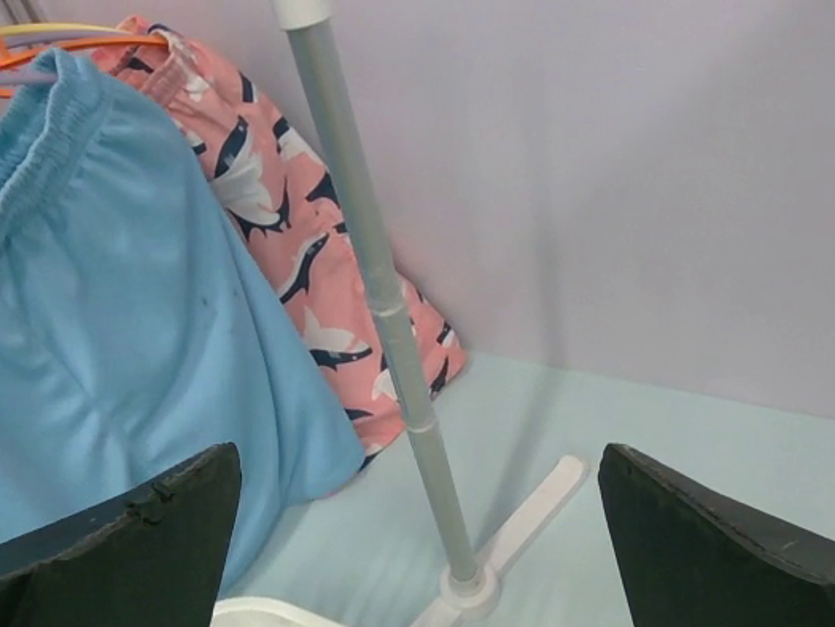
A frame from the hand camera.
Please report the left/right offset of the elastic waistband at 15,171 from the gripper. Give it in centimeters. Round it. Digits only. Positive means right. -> -26
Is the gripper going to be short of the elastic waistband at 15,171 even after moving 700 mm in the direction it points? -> No.
